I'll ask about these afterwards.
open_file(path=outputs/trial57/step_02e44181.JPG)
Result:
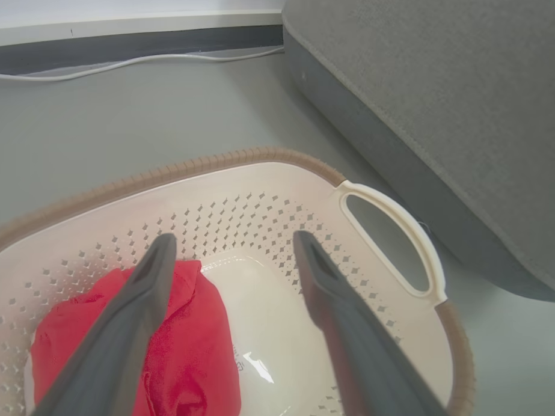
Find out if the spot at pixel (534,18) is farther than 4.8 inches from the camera Yes
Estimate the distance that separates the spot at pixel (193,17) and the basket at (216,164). 17.2 inches
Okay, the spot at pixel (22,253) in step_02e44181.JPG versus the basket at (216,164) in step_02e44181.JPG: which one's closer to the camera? The spot at pixel (22,253) in step_02e44181.JPG
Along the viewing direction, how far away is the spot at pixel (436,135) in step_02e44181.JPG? 13.6 inches
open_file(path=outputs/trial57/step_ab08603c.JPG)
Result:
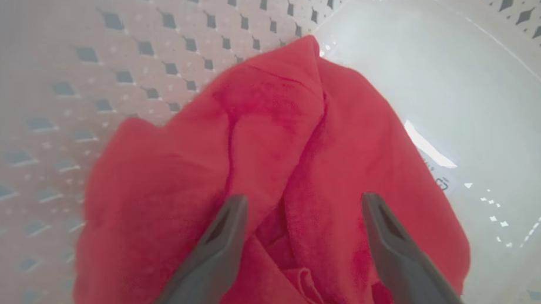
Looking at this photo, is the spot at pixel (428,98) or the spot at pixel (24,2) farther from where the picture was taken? The spot at pixel (428,98)
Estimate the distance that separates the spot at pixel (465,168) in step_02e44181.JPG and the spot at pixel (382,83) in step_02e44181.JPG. 5.3 inches
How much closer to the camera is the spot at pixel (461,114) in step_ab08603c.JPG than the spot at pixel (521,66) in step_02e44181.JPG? 4.1 inches
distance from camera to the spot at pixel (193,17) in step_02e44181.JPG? 20.9 inches
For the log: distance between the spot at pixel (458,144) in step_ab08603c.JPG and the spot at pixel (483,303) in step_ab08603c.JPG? 3.8 inches
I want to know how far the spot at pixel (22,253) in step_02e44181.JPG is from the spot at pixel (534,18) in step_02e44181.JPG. 17.7 inches
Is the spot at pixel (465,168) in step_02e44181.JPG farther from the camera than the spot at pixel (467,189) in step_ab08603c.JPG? Yes
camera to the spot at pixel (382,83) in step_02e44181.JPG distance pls 14.5 inches
